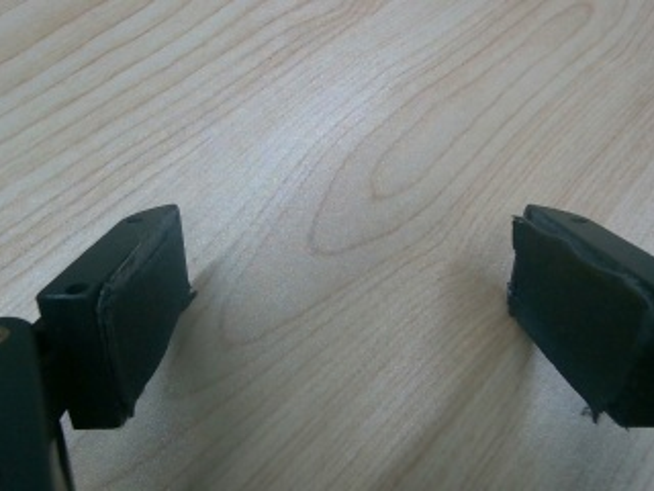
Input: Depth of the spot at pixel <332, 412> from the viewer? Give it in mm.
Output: 93 millimeters
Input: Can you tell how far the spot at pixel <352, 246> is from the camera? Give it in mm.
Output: 108 millimeters
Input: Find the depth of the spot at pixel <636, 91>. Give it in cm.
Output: 13.1 centimeters
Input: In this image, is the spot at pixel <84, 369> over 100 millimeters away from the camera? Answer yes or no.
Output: No
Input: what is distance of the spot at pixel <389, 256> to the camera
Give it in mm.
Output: 108 millimeters
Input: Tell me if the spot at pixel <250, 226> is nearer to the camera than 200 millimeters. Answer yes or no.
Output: Yes
